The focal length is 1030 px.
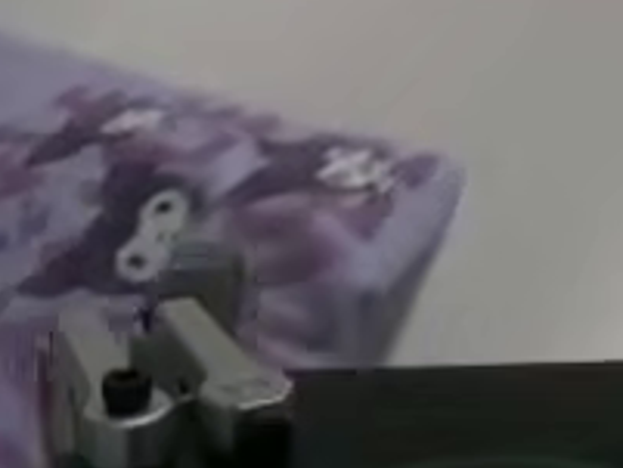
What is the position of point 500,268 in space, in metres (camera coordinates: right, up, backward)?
(0.055, -0.010, -0.295)

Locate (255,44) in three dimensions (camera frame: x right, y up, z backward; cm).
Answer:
(-2.2, 7.8, -42.7)

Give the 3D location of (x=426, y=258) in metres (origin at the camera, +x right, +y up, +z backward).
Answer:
(0.035, -0.007, -0.307)

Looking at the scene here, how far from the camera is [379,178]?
0.33 meters

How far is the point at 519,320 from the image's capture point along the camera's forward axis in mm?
279

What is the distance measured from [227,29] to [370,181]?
0.467 feet

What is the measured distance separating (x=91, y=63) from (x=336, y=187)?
15.4cm

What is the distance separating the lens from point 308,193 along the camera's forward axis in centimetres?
33.3

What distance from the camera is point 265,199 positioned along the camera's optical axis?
33.3cm

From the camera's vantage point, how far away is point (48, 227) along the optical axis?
35.4cm

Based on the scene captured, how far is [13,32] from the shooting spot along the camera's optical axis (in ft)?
1.61

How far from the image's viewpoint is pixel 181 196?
1.135 ft

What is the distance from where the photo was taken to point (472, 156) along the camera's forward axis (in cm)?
33.6

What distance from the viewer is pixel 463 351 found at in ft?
0.91
